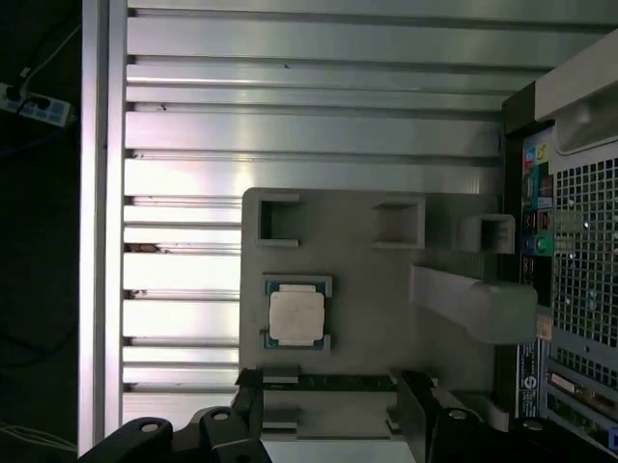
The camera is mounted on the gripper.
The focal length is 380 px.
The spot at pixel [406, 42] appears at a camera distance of 32 centimetres.
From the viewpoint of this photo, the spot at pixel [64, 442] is 113 centimetres away.
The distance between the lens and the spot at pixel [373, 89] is 32 centimetres.
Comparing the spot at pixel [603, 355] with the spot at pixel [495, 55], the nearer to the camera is the spot at pixel [603, 355].
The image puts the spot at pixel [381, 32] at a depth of 32 centimetres.
